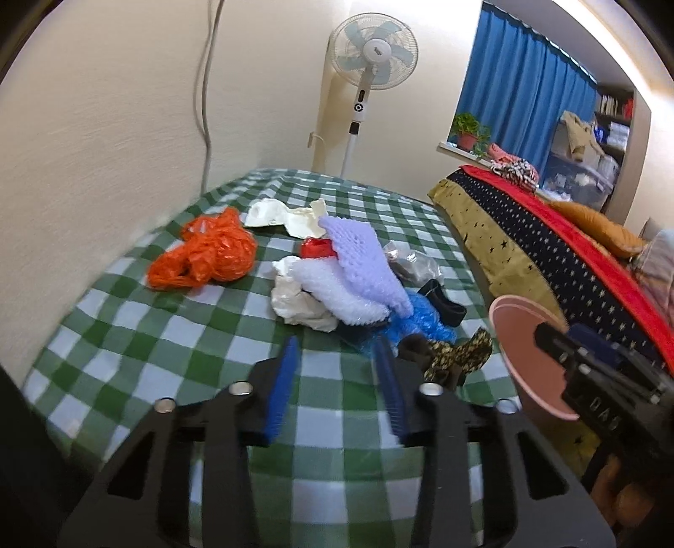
The point at (284, 73) is how far from the camera? Answer in cm. Reply in plain English.
Answer: The distance between the camera and the point at (284, 73) comes out to 55.6 cm.
At what distance from the camera does the point at (134, 221) appear? Answer in cm. Reply in plain English.
Answer: The point at (134, 221) lies at roughly 24.5 cm from the camera.
Depth estimate for the point at (353, 273), please. Answer in cm. Reply in plain English.
Answer: The camera sees the point at (353, 273) at a depth of 22.6 cm.
What depth does the camera see the point at (345, 144) at? Answer in cm. Reply in plain English.
Answer: The point at (345, 144) sits 145.8 cm from the camera.
